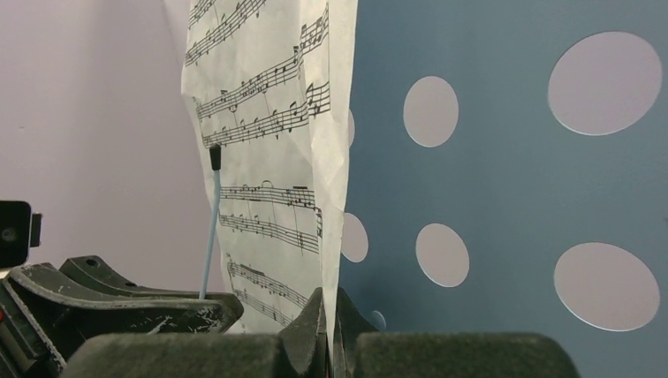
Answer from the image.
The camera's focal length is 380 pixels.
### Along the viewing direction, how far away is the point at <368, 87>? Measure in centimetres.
13.4 cm

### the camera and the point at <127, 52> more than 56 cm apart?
Yes

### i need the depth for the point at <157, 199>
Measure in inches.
30.0 in

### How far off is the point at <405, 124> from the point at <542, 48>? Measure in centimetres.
4.6 cm

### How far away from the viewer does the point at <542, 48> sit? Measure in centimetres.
8.6 cm

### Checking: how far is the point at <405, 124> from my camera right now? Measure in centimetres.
12.3 cm

